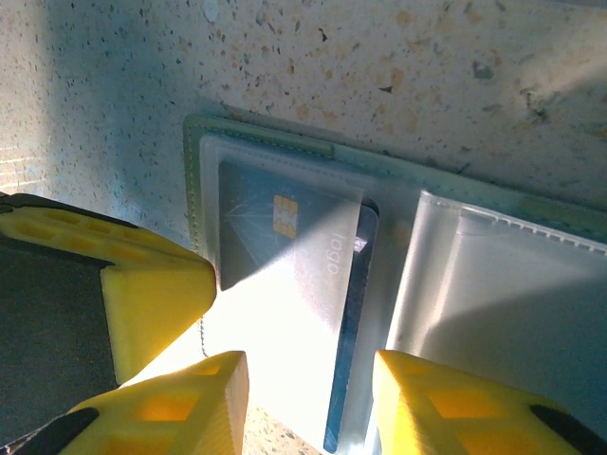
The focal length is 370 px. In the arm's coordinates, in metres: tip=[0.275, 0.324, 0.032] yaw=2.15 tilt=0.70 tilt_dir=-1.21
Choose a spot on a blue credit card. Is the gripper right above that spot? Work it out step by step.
Blue credit card: pixel (275, 237)
Where the gripper would land: (351, 335)
Error right in the image ≈ -0.029 m
Error up in the image ≈ 0.024 m
Image right, in the arm's axes = (cos(yaw), sin(yaw)) = (cos(2.15), sin(2.15)) = (-0.547, 0.837)
Image up, in the arm's axes = (-sin(yaw), cos(yaw)) = (-0.837, -0.547)
Move = error right × image right + error up × image up = -0.029 × (-0.547, 0.837) + 0.024 × (-0.837, -0.547) = (-0.004, -0.037) m
New position = tip + move = (0.275, 0.324) + (-0.004, -0.037) = (0.271, 0.287) m
Length of the move = √((-0.004)² + (-0.037)²) = 0.037 m
Lined up (within 0.02 m)? 0.037 ≥ 0.02, so no
